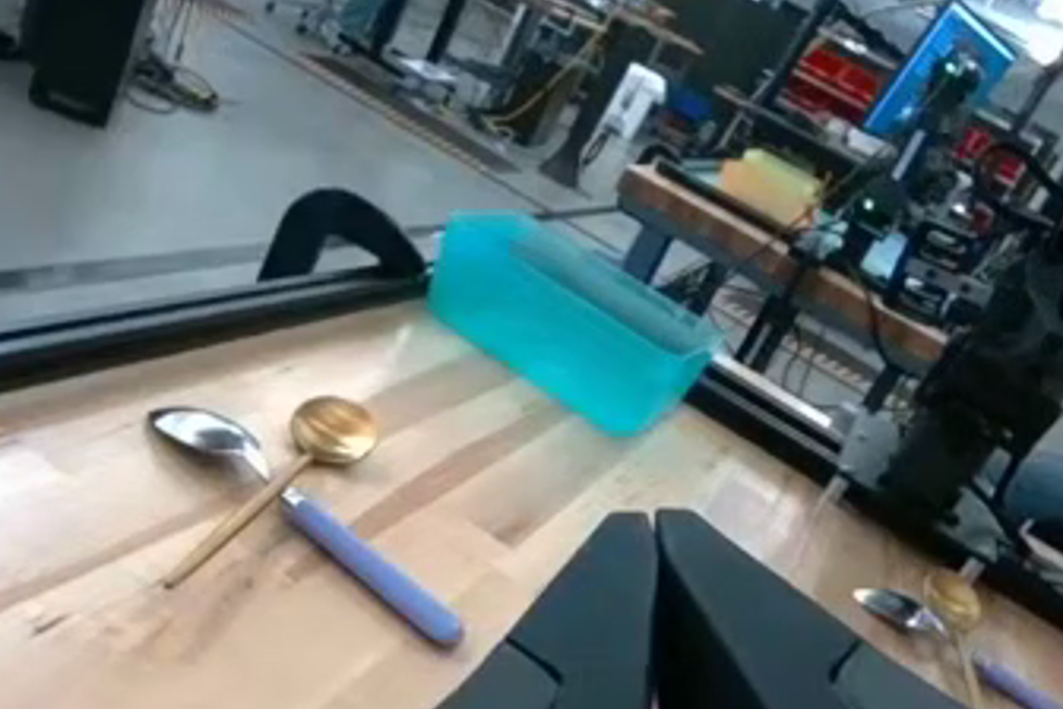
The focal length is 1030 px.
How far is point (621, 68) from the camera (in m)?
5.196
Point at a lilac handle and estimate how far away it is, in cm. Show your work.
Location: (324, 530)
Edges: (288, 501), (457, 639)
Size in pixels = sqrt((457 - 288)^2 + (639 - 501)^2) = 218 px
Real size: about 8.9 cm
Depth = focal length * real size / size in pixels = 1030 * 8.9 / 218 = 42.1 cm
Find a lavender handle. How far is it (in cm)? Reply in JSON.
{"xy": [1007, 685], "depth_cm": 58.3}
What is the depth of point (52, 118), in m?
3.193
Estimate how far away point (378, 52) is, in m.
5.313
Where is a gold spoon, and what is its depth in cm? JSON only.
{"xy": [330, 425], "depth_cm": 47.3}
